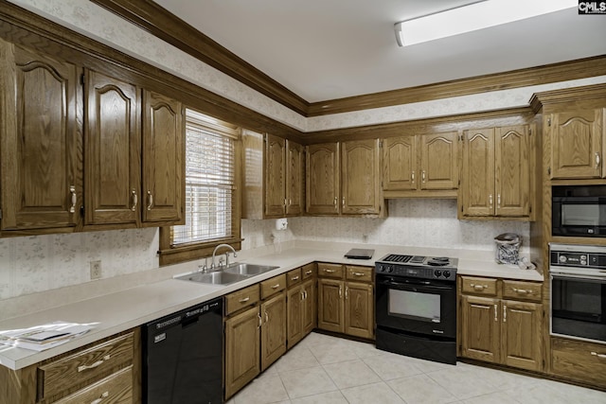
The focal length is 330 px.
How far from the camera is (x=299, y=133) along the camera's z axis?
423 centimetres

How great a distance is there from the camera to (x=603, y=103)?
269cm

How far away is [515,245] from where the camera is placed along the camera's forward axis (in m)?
3.30

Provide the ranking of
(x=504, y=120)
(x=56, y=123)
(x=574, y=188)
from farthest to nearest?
(x=504, y=120), (x=574, y=188), (x=56, y=123)

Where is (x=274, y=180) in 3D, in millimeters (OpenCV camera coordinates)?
(-318, -240, 3625)

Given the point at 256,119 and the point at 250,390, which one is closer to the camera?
the point at 250,390

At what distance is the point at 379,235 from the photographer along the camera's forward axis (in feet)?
13.7

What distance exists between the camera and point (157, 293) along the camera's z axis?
2246 mm

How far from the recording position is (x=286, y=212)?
151 inches

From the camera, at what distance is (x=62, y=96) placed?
168cm

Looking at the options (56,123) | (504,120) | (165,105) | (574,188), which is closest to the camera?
(56,123)

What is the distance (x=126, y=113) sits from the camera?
202 cm

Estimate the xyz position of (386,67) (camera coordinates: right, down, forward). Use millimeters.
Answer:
(776, -1244, 3043)

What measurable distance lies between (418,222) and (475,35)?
6.93 ft

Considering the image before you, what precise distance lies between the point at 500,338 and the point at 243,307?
2.35 meters

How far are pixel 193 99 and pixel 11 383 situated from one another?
6.73ft

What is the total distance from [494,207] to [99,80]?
3.47 metres

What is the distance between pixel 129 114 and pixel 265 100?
163cm

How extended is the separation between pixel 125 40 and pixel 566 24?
2.93 metres

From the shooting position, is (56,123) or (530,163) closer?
(56,123)

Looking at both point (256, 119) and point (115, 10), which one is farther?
point (256, 119)

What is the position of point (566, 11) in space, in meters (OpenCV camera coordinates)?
(1.71, -1.24, 2.14)

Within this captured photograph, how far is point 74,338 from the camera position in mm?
1502
